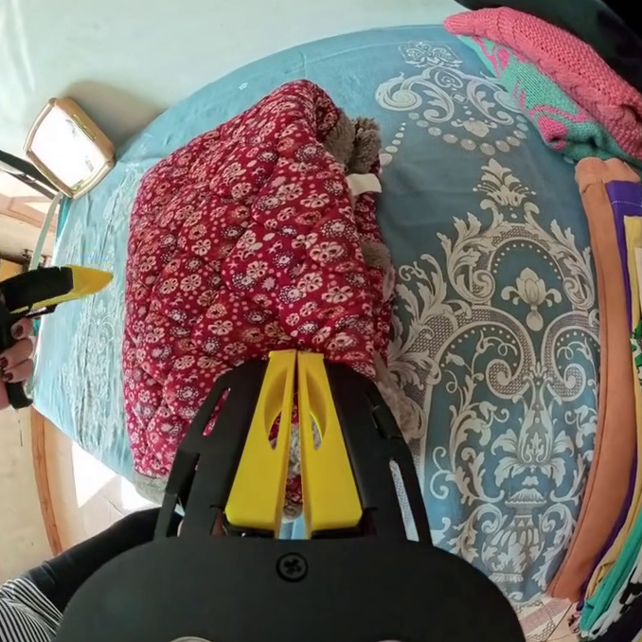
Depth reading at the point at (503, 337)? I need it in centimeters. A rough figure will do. 22 cm.
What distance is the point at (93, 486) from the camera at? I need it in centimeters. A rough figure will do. 128 cm.
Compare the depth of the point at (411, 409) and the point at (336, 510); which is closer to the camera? The point at (336, 510).
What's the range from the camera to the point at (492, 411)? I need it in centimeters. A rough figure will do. 21 cm.
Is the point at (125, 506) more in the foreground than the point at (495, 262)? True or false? False.
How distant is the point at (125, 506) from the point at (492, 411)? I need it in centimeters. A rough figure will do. 198 cm.
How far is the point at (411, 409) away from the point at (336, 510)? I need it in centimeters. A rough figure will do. 19 cm.
